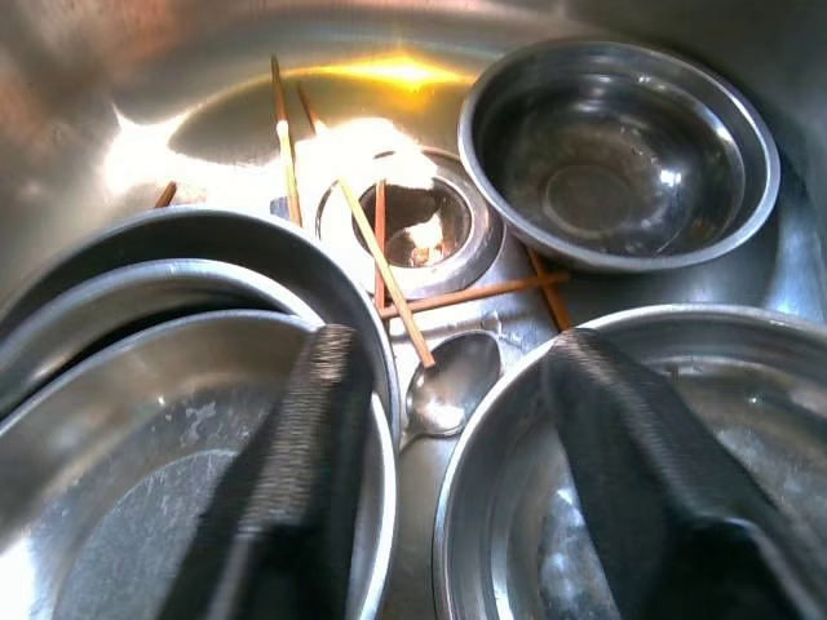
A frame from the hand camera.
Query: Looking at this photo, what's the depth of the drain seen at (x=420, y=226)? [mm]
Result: That's 314 millimeters.
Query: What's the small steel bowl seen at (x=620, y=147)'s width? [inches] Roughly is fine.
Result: Something like 6 inches.
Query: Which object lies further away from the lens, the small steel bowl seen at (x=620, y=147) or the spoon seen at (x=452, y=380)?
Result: Farther: the small steel bowl
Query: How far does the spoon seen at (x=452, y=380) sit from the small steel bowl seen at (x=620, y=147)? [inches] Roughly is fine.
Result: About 7 inches.
